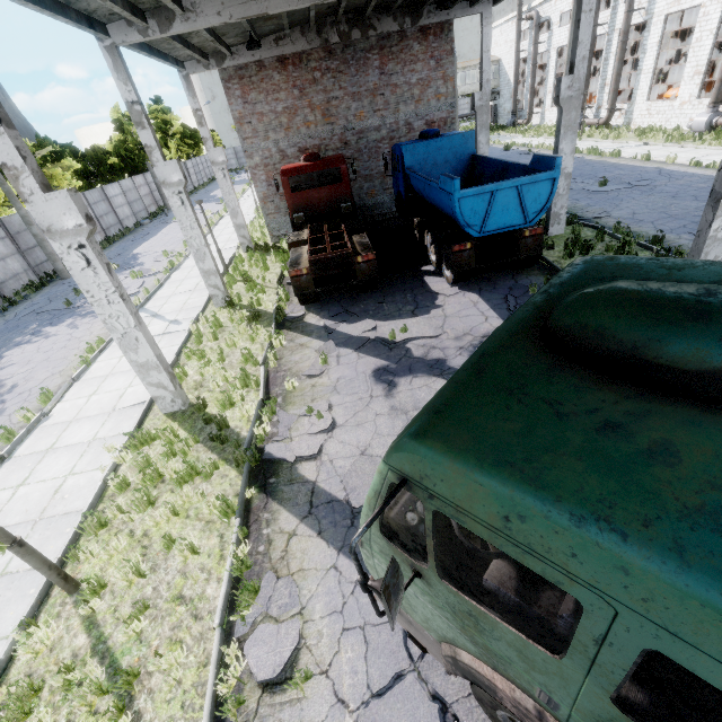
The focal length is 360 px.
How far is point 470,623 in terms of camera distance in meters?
2.26

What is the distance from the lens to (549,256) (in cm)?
1220

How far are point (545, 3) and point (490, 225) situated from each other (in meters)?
45.5

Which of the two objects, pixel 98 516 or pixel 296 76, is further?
pixel 296 76

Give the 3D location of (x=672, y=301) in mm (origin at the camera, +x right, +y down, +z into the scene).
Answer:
(1620, -308, 1875)

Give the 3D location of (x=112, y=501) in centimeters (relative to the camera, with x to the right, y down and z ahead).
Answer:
(-431, 243, 626)

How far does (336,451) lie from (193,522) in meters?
2.65

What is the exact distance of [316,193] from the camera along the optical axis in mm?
15469

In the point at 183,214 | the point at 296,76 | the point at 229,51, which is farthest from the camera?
the point at 296,76

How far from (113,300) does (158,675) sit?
6162 millimetres

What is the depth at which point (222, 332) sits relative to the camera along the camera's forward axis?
38.8 ft

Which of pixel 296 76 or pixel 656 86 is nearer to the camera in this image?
pixel 296 76

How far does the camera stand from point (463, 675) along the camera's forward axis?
2.77m

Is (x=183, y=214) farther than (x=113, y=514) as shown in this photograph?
Yes

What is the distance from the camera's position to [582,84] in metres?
11.2

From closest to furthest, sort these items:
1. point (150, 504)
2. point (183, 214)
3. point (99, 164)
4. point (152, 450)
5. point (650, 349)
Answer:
point (650, 349) → point (150, 504) → point (152, 450) → point (183, 214) → point (99, 164)

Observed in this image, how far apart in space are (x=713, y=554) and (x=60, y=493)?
9.44 meters

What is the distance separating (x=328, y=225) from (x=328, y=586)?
13.3 metres

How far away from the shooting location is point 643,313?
6.10ft

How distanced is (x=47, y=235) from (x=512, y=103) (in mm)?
54093

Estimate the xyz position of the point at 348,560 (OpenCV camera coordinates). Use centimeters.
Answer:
(-18, 280, 507)

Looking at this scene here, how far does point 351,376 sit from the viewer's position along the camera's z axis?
28.2 ft

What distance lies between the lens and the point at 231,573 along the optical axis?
5.11 metres
